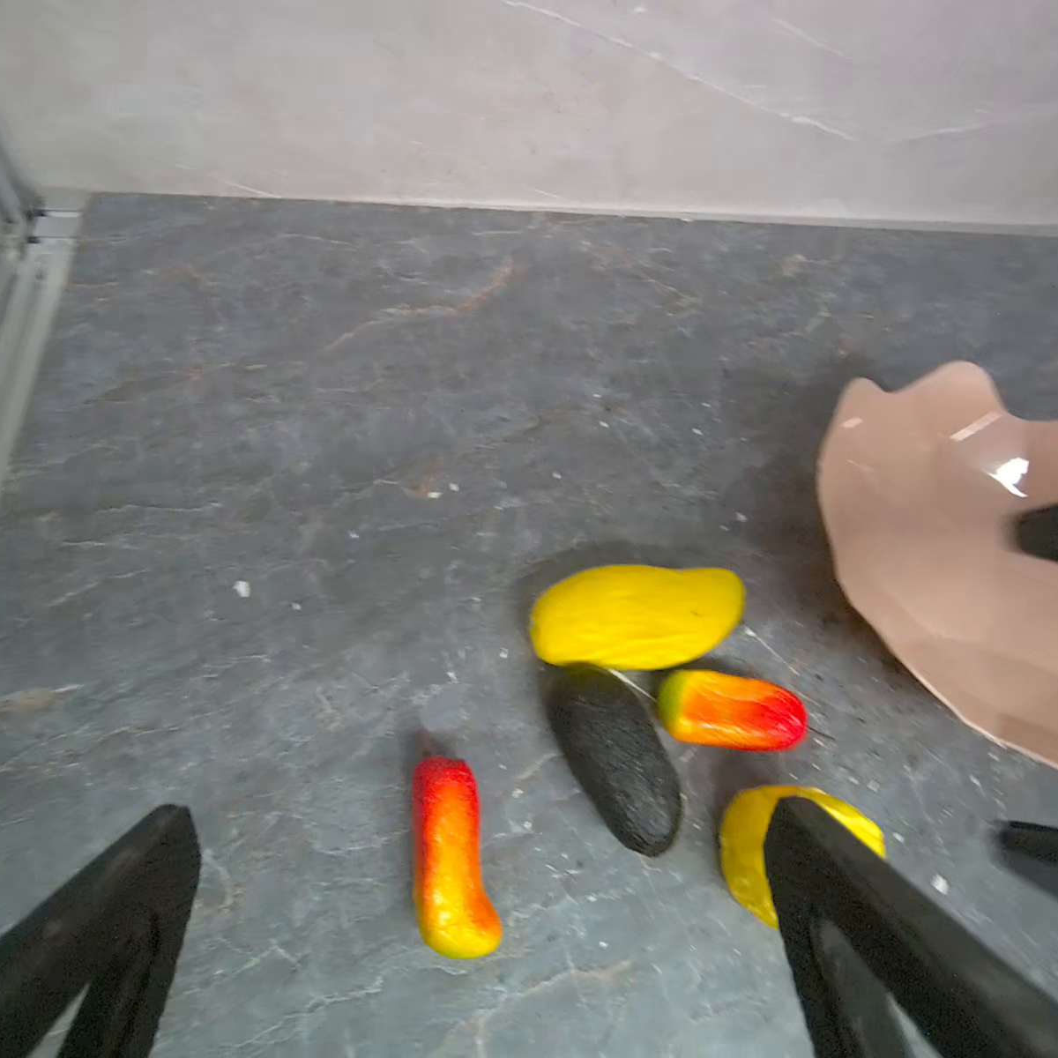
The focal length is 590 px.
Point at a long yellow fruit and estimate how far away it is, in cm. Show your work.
Pixel: (623, 614)
Endpoints: (532, 613), (738, 621)
Size in the image = sqrt((738 - 532)^2 + (621 - 613)^2) = 206 px
Actual size ≈ 11.8 cm
Distance = focal length * actual size / size in the image = 590 * 11.8 / 206 = 33.8 cm
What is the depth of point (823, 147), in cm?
53.1
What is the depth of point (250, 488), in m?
0.385
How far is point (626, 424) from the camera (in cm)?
44.3
